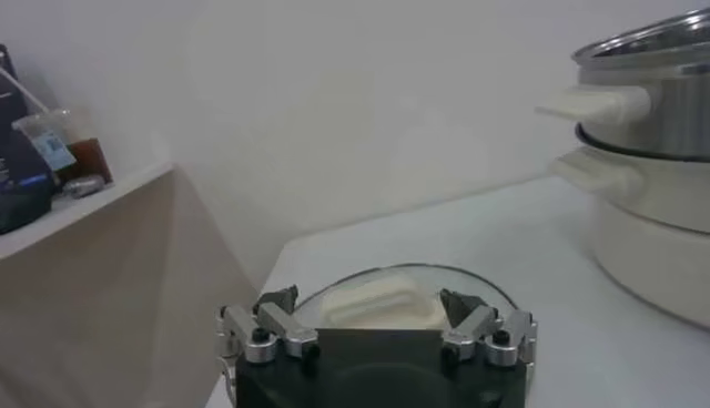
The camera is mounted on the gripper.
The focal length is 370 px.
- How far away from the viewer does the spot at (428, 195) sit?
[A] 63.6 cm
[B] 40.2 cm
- A
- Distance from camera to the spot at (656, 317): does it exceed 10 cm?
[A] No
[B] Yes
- B
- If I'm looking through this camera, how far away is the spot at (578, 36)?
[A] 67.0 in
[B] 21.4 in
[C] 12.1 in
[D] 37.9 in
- B
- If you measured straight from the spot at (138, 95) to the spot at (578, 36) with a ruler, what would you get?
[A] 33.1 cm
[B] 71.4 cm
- B
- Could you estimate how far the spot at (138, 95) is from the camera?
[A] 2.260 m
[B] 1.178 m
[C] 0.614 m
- C
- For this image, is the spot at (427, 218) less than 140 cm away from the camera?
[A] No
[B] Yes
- B
